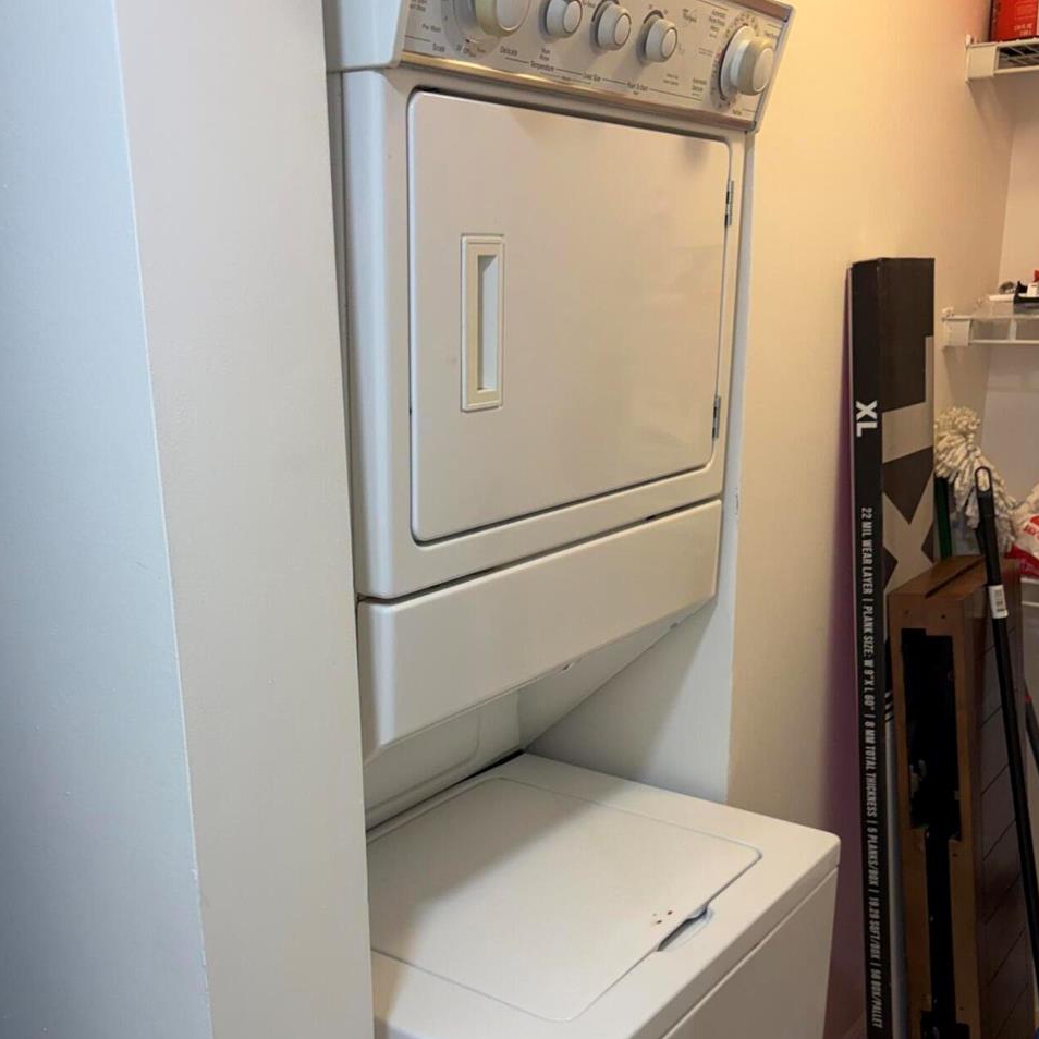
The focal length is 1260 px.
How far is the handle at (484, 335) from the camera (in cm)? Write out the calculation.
Opposite edges: (482, 237), (481, 411)
Physical size: about 14.8 cm
Apparent size = sqrt((482 - 481)^2 + (411 - 237)^2) = 174 px
Distance = focal length * physical size / apparent size = 1260 * 14.8 / 174 = 107.2 cm
